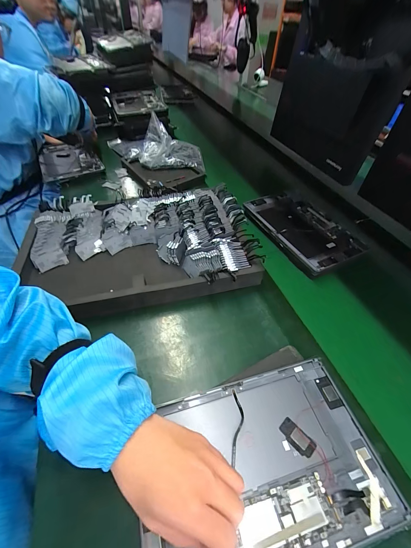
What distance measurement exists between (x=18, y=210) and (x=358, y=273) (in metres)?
0.986

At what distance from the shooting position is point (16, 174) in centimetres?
65.9

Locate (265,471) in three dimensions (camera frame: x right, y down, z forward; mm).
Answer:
(65, 213, 262)

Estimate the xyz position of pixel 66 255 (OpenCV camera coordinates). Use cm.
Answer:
(-27.3, -3.6, 47.4)

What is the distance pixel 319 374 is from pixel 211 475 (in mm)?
196

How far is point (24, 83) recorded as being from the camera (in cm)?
50.2

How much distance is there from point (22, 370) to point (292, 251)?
46.2 cm

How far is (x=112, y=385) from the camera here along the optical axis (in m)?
0.219

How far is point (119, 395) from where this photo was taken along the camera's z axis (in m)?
0.218

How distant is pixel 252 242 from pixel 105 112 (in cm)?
90.1

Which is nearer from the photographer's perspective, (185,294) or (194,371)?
(194,371)

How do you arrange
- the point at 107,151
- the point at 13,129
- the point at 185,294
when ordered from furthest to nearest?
the point at 107,151 > the point at 13,129 > the point at 185,294

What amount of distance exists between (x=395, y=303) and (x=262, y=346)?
1.491ft

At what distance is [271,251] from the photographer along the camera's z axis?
0.514 metres

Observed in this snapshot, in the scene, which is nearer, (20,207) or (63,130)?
(63,130)

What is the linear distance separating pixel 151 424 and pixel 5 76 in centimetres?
71.8

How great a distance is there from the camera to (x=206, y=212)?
1.697 ft

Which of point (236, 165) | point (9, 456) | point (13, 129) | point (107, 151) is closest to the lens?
point (9, 456)

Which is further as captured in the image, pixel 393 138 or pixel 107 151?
pixel 107 151

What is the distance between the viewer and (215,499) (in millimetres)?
194

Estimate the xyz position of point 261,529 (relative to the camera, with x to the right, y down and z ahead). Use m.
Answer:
(0.053, 0.242, 0.229)

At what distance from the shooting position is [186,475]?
0.632 feet

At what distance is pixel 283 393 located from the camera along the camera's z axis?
30.8cm
